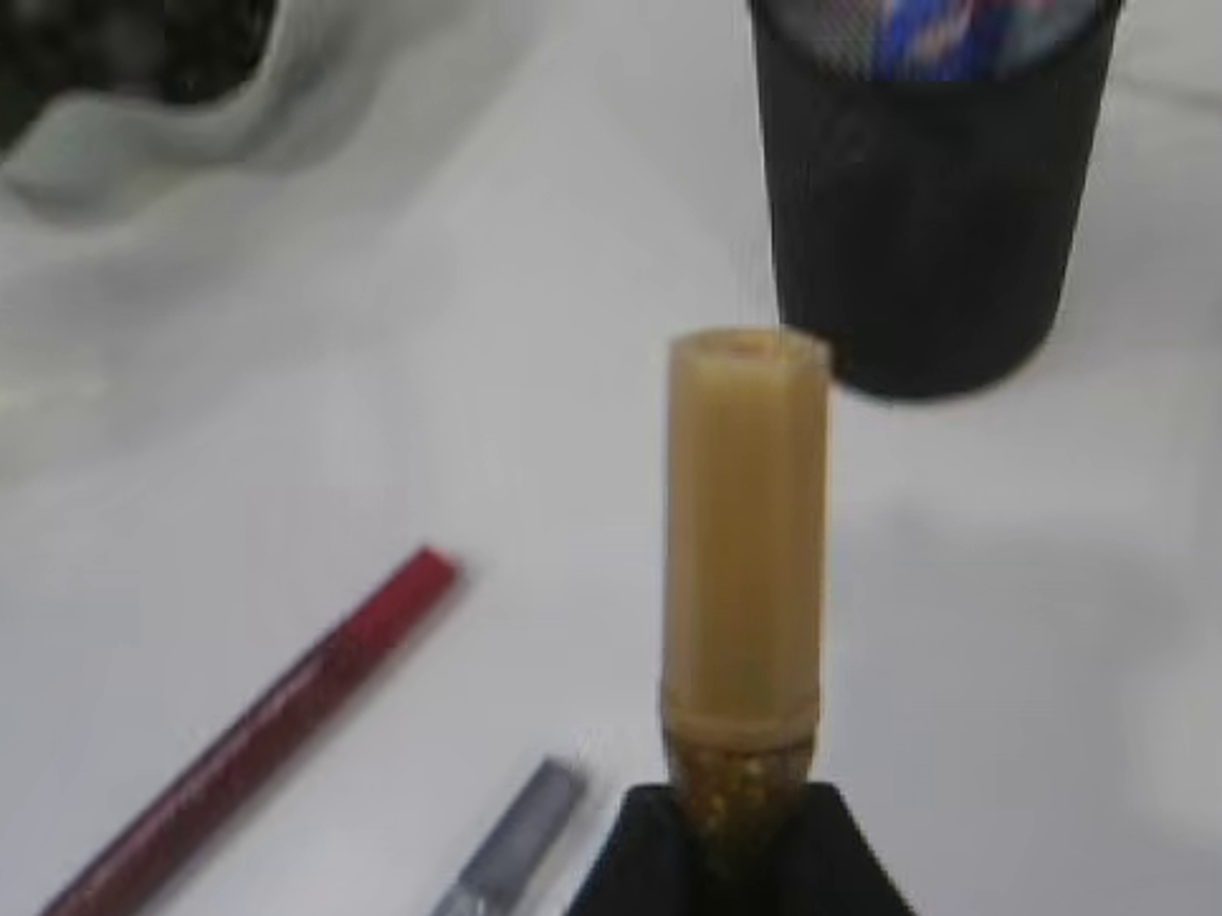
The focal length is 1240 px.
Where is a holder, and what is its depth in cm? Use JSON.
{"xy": [934, 213], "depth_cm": 27.4}
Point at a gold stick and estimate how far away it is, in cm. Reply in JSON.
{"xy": [750, 532], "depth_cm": 9.9}
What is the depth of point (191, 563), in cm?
34.8
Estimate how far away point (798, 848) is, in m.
0.101
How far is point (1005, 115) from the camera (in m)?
0.252
